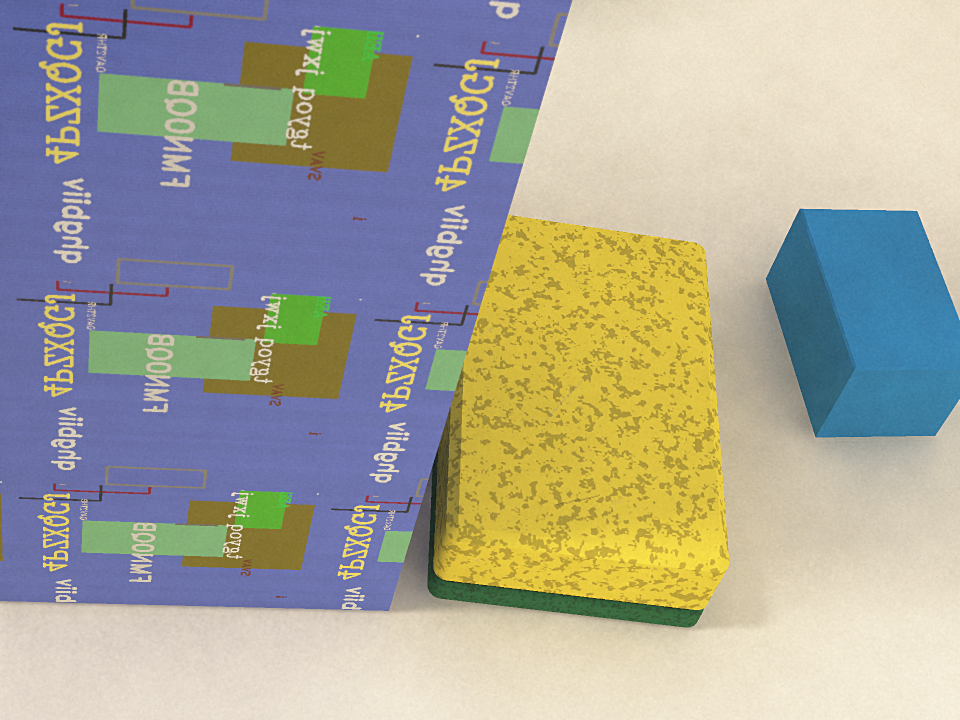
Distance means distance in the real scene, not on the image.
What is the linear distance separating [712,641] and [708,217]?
0.384 feet

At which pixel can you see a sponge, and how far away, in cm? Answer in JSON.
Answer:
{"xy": [584, 433], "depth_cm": 35.9}

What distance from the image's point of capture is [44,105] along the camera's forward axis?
24.0 centimetres

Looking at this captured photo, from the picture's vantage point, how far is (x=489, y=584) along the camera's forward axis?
1.155 ft

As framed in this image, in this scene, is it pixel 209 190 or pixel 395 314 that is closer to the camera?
pixel 209 190

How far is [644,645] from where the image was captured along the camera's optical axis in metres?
0.36

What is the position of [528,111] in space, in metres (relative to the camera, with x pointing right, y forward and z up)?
(0.007, 0.248, 0.034)

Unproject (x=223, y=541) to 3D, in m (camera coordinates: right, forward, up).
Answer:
(-0.046, 0.328, -0.033)

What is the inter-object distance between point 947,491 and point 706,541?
0.257ft

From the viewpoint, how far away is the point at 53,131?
0.24m

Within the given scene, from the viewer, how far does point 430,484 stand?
37.4 centimetres

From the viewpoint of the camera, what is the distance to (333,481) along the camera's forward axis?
31.6cm

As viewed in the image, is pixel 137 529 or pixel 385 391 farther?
pixel 137 529

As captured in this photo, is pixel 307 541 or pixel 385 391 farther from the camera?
pixel 307 541

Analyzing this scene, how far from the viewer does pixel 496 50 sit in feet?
0.78

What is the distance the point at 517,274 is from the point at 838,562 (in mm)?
91

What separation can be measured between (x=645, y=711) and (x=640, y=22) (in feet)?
0.66

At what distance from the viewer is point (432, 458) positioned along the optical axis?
31.2 centimetres
